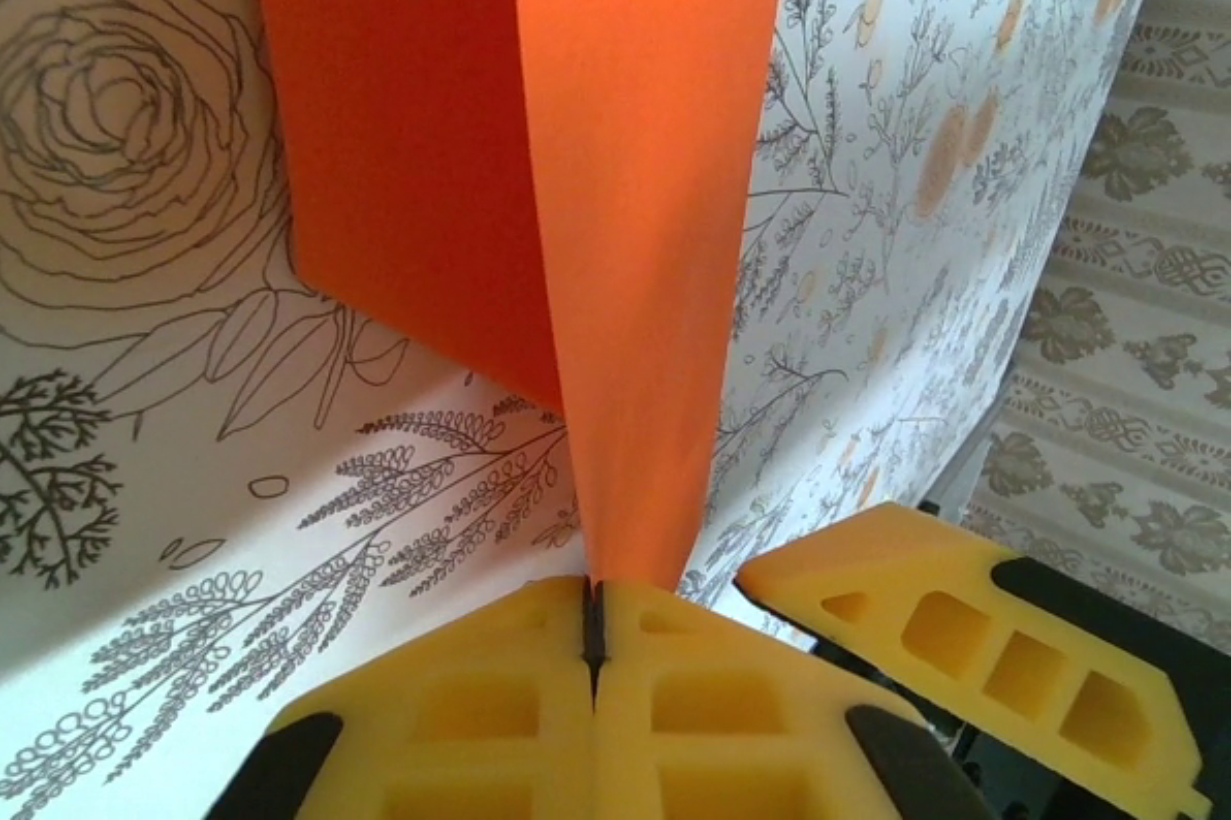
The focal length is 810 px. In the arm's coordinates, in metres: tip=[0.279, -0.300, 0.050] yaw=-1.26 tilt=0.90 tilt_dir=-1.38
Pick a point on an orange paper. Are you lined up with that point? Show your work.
Orange paper: pixel (517, 15)
Spot straight below the gripper: (395, 492)
Error right in the image ≈ 0.000 m
Error up in the image ≈ 0.066 m
Image right, in the arm's axes = (cos(yaw), sin(yaw)) = (cos(-1.26), sin(-1.26)) = (0.306, -0.952)
Image up, in the arm's axes = (-sin(yaw), cos(yaw)) = (0.952, 0.306)
Move = error right × image right + error up × image up = 0.000 × (0.306, -0.952) + 0.066 × (0.952, 0.306) = (0.063, 0.020) m
Target = tip + move = (0.279, -0.300) + (0.063, 0.020) = (0.342, -0.280) m
Length of the move = √(0.063² + 0.020²) = 0.066 m
Lined up (within 0.02 m)? 0.066 ≥ 0.02, so no
